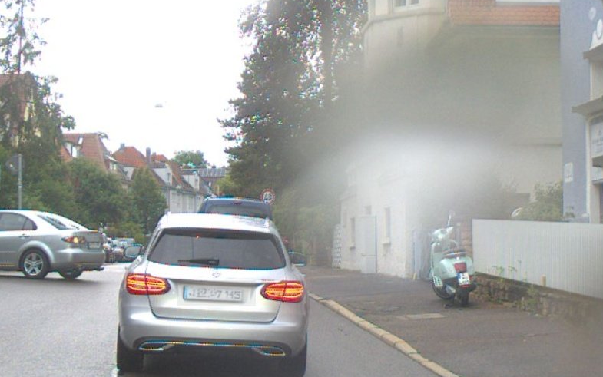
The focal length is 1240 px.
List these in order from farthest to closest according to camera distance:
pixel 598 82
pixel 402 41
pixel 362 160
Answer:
pixel 362 160
pixel 402 41
pixel 598 82

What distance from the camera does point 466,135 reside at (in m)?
28.8

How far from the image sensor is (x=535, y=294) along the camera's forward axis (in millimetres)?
18048

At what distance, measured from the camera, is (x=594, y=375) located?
11558 mm

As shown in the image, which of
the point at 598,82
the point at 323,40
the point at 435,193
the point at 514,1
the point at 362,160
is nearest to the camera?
the point at 598,82

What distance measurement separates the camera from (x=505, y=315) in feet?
56.7

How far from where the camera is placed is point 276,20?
40.6 metres

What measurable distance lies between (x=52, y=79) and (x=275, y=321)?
65.5 meters

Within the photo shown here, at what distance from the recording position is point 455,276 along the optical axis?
19.7m

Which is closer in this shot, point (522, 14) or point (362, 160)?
point (522, 14)

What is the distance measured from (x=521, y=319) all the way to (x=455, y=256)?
2.98 m

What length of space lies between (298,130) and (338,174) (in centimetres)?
209

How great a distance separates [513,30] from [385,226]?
5704mm

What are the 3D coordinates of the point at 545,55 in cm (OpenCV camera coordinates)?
(574, -297, 2912)

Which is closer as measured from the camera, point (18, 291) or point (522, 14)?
point (18, 291)

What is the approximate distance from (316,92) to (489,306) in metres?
22.7

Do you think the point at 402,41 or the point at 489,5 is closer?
the point at 489,5

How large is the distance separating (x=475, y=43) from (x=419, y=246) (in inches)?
198

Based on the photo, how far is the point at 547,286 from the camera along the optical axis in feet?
59.5

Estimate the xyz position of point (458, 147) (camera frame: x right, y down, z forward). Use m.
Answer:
(3.62, -0.89, 28.67)

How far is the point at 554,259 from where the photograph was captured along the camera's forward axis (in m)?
17.4

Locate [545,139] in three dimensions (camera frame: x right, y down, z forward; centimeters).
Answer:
(570, -109, 2890)

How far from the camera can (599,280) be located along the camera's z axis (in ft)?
51.0
